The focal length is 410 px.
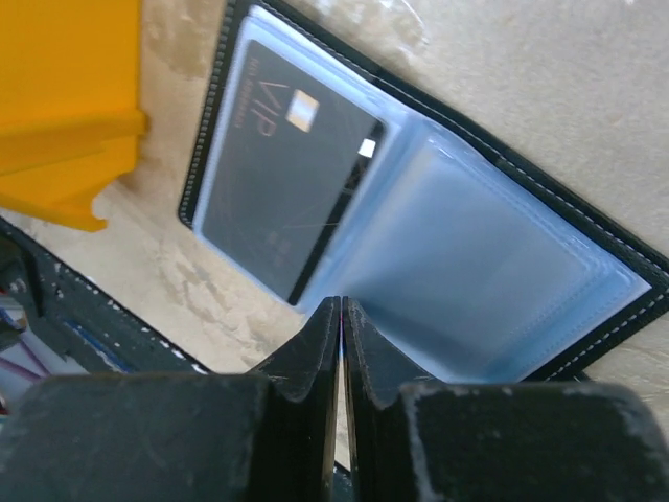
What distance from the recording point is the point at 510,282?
11.9 cm

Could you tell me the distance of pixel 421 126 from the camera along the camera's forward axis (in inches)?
4.56

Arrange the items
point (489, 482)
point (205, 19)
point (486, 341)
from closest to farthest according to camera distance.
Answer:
1. point (489, 482)
2. point (486, 341)
3. point (205, 19)

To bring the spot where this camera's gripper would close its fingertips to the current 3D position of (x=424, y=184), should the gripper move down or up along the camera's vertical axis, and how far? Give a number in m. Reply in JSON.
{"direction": "up", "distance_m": 0.039}

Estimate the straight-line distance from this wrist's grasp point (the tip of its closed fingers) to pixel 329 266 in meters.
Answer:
0.015

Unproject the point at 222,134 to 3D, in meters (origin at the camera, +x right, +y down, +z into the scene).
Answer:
(-0.045, -0.046, 0.154)

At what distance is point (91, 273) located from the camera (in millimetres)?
302

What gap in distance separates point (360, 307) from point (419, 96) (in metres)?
0.065

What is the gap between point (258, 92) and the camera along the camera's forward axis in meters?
0.138

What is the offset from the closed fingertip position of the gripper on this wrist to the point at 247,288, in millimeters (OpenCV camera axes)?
(-46, -3, 56)

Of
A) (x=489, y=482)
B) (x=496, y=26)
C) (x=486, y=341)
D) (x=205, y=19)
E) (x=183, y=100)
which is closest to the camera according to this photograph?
(x=489, y=482)

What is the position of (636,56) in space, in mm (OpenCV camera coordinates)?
(67, -46, 92)

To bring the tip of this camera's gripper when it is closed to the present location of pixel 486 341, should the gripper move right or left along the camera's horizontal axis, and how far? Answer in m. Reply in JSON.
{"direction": "right", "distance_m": 0.047}

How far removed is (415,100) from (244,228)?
85 mm

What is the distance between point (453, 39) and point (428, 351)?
99mm

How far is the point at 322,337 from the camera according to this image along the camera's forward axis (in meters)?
0.102

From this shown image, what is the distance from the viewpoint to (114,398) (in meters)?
0.033

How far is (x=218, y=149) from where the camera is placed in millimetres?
158

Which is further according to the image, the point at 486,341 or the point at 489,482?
the point at 486,341

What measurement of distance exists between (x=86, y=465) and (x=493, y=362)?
4.91 inches

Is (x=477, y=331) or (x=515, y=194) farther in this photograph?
(x=477, y=331)

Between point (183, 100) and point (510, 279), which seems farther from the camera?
point (183, 100)

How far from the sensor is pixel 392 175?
0.124 m

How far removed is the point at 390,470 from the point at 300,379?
4.3 cm

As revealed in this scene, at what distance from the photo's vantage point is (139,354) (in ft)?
0.994

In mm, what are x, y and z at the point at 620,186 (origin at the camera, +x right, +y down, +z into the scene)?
(71, -18, 103)

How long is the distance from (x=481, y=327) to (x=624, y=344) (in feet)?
0.130
